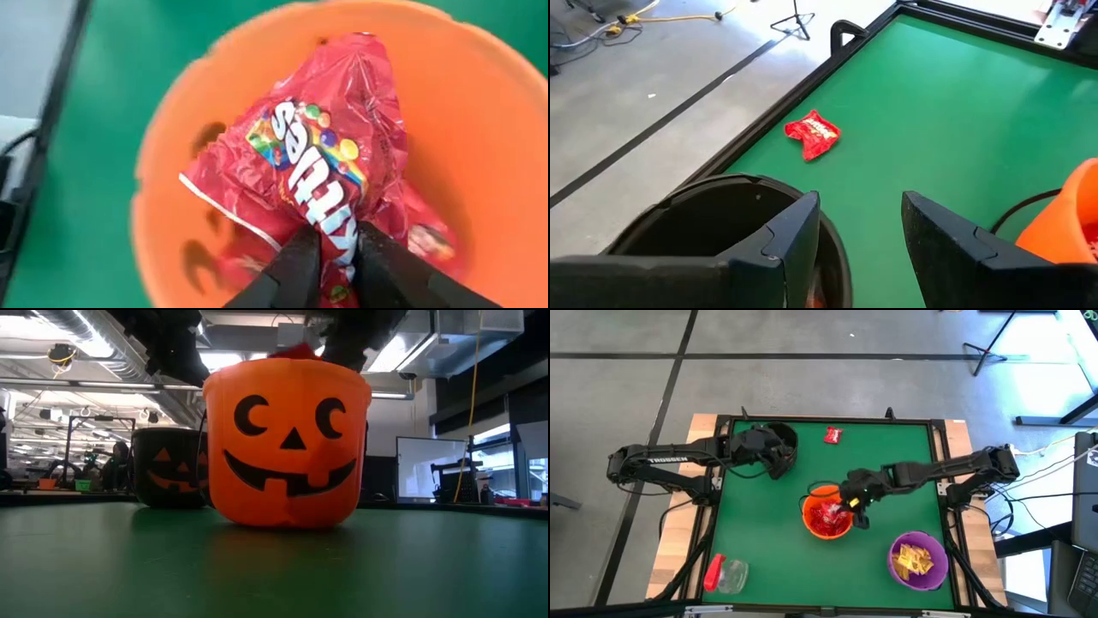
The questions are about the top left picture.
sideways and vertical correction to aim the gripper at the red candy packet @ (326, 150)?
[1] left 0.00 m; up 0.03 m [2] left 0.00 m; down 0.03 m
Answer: [1]
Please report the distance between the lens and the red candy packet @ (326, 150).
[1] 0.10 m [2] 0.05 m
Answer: [1]
